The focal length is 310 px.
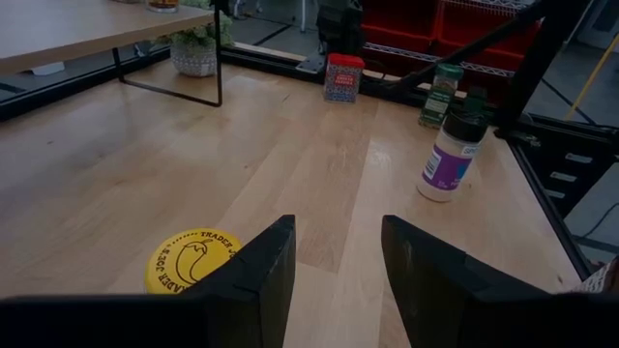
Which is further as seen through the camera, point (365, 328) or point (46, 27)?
point (46, 27)

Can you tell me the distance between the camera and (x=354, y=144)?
0.49 meters

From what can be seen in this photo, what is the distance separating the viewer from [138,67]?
62.1 centimetres

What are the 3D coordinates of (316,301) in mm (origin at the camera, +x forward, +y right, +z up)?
(263, 4, -105)

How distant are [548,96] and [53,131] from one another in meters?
4.13

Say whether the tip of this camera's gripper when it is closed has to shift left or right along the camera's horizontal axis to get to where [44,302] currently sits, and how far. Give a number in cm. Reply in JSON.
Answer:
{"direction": "left", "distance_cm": 4.0}

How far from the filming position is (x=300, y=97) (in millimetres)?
614

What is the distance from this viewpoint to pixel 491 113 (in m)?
0.63

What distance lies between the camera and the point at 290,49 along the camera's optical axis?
3322 mm

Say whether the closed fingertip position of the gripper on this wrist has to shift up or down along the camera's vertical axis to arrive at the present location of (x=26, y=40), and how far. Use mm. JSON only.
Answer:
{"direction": "up", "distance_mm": 132}

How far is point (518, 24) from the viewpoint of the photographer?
537mm

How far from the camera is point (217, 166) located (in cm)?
39.7

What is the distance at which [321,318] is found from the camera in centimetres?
25.1

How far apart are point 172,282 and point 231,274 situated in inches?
3.74

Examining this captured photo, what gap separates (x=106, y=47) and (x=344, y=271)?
0.31m

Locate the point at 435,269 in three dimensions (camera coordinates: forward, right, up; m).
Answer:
(0.070, 0.028, -0.021)

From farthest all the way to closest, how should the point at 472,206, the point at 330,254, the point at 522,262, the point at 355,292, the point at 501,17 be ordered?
the point at 501,17 > the point at 472,206 > the point at 522,262 > the point at 330,254 > the point at 355,292

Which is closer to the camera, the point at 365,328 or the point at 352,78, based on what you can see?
the point at 365,328

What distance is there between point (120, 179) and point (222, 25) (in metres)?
0.37

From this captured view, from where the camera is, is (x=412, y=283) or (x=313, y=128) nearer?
(x=412, y=283)

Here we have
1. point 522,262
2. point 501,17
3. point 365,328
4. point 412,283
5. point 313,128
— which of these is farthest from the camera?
point 501,17

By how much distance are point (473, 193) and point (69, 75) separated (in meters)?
0.66

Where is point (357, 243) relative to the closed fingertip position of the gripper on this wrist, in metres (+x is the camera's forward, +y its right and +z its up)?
(0.213, 0.037, -0.049)

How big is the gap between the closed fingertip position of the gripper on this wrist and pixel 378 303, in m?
0.19

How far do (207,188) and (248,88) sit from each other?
0.31m

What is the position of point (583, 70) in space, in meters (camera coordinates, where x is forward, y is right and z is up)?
(4.003, 3.515, 1.383)

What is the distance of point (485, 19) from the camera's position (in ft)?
5.75
